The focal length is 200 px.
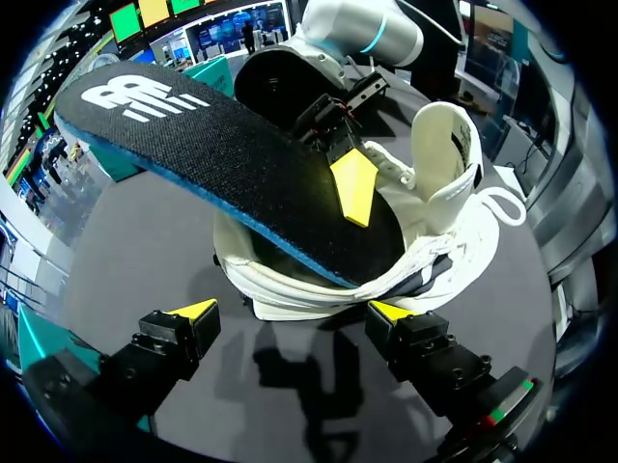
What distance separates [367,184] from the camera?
0.109 m

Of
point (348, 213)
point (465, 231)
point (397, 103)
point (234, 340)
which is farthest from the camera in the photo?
point (397, 103)

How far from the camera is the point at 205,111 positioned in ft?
0.228

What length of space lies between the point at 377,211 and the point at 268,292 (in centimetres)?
8.7

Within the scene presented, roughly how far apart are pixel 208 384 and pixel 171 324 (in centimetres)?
15.2

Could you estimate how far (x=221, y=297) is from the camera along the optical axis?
0.198 m

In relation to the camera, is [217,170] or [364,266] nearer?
[217,170]

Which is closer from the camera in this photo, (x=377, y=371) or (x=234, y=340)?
(x=377, y=371)

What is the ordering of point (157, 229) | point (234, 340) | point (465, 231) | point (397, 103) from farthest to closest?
point (397, 103)
point (157, 229)
point (234, 340)
point (465, 231)

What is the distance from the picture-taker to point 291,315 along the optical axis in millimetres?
167

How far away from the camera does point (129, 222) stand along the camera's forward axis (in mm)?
280

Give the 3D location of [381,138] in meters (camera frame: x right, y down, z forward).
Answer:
(0.146, -0.164, 0.321)

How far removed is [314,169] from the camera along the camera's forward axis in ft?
0.340

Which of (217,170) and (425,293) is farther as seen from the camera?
(425,293)

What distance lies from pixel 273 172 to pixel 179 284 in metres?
0.206

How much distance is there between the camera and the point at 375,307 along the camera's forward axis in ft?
0.340

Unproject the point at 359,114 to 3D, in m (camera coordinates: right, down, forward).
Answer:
(0.048, -0.095, 0.144)

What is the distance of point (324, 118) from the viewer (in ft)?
0.448

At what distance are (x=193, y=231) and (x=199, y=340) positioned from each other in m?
0.202

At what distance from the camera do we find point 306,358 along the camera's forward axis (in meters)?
0.160

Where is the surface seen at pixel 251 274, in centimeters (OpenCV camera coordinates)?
(-2.7, 2.5, 11.0)

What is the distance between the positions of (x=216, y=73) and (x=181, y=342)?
0.583 m

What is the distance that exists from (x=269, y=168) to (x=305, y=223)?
0.028m
